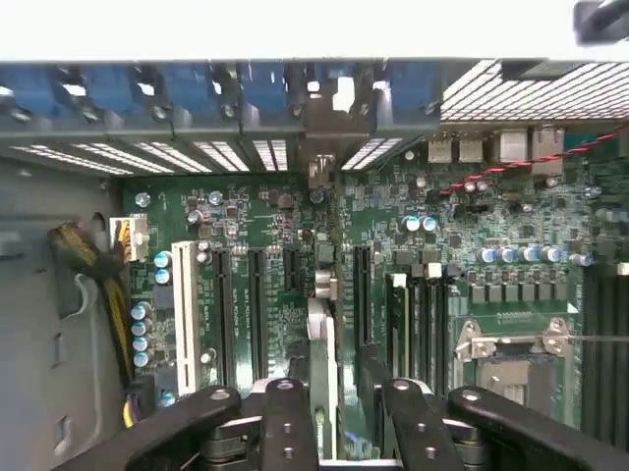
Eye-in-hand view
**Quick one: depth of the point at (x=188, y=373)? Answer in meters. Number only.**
0.22

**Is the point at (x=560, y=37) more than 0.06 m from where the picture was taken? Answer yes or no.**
Yes

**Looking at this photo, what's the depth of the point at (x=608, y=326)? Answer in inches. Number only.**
9

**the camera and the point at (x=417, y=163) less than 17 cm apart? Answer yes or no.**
No

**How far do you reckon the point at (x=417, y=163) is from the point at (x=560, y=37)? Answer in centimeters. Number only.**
15

